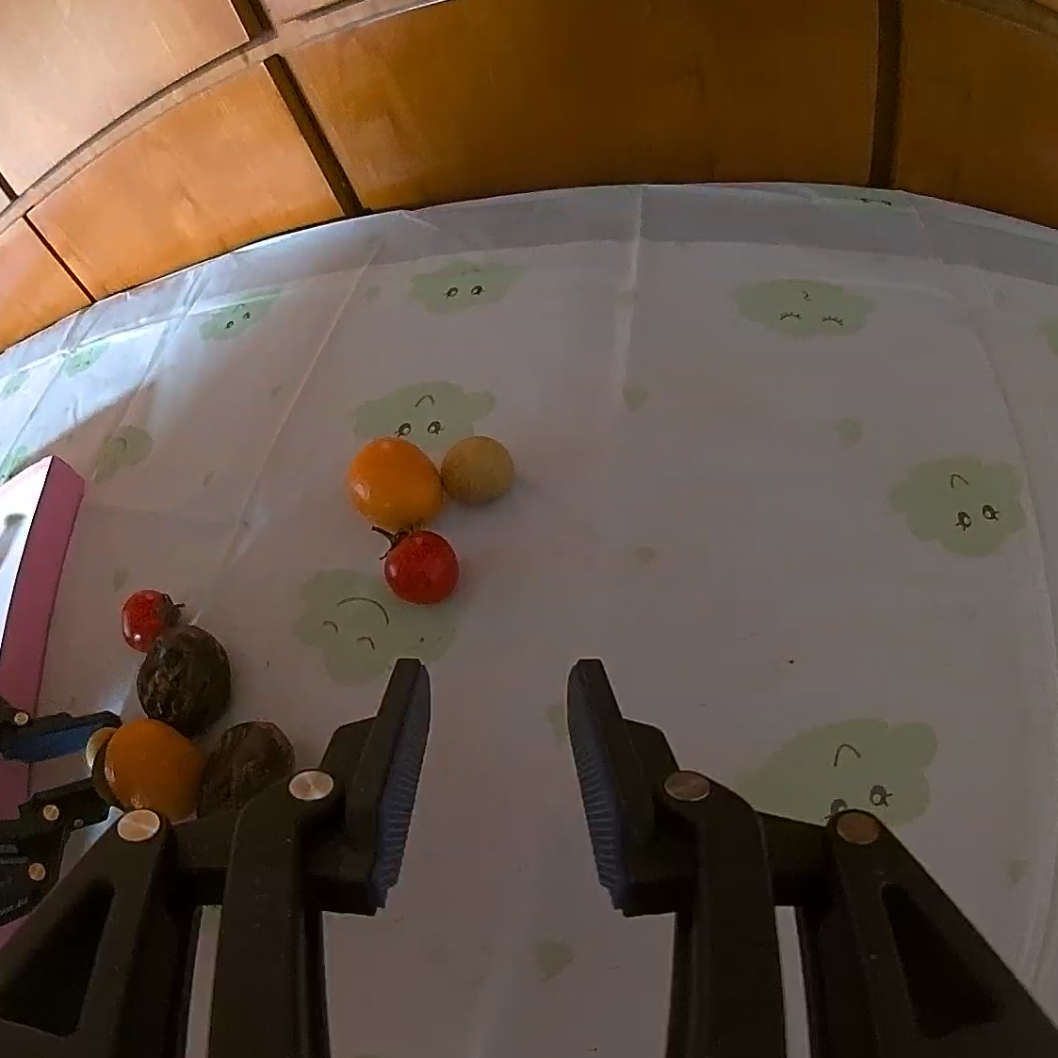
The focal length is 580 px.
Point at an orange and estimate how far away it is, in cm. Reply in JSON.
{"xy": [392, 478], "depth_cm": 20.8}
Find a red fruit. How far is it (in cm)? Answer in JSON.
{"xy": [151, 613], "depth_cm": 21.4}
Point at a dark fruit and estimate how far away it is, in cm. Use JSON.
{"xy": [187, 673], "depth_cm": 19.1}
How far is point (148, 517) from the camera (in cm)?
27.0
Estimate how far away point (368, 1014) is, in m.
0.134
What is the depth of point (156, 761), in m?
0.168
